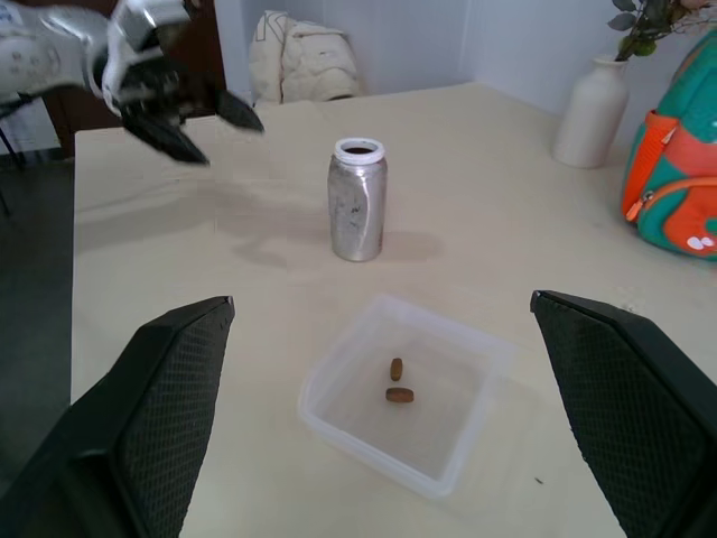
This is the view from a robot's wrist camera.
range point (663, 385) to point (182, 359) (inches) ... 2.9
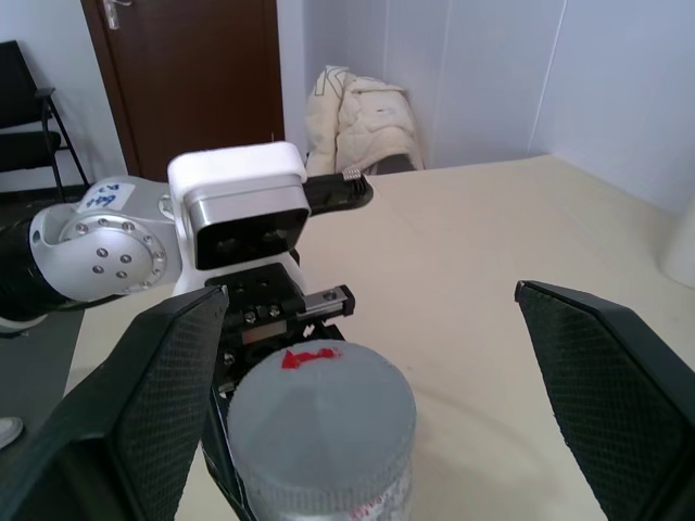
range point (112, 371) to point (381, 396) (inches) ... 2.6
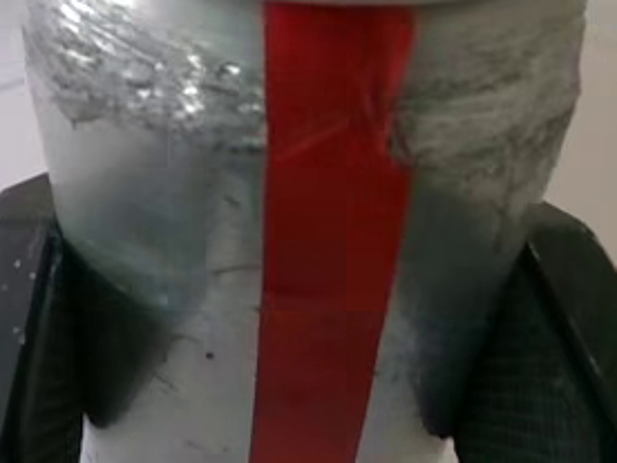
range point (119, 347) to point (162, 282) (inches) ... 0.4
